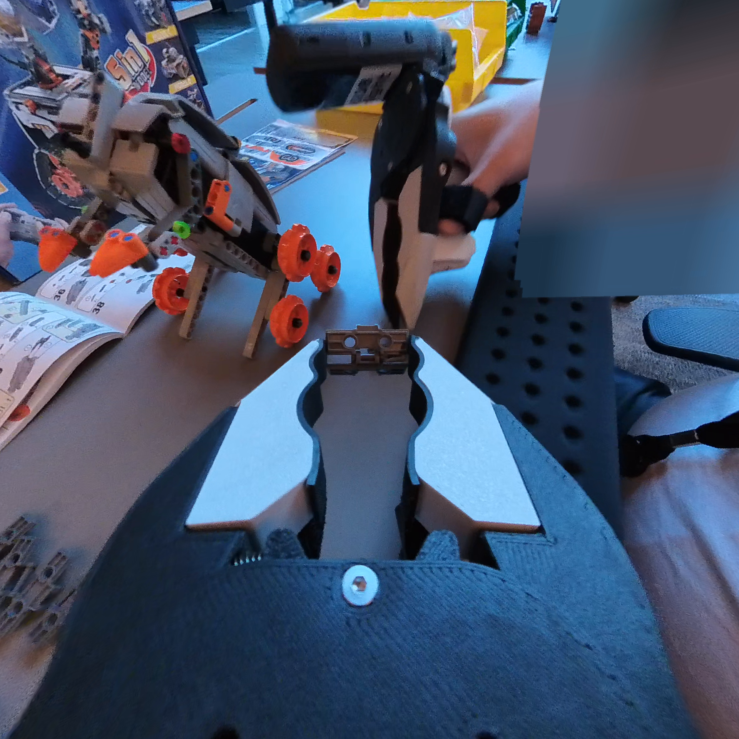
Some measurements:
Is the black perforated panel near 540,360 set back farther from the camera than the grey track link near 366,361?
yep
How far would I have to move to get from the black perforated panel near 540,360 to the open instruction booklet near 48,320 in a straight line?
about 38.2 centimeters
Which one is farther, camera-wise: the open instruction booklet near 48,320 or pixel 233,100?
pixel 233,100
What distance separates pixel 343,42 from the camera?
about 17.4 centimeters
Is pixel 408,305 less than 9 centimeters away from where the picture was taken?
nope
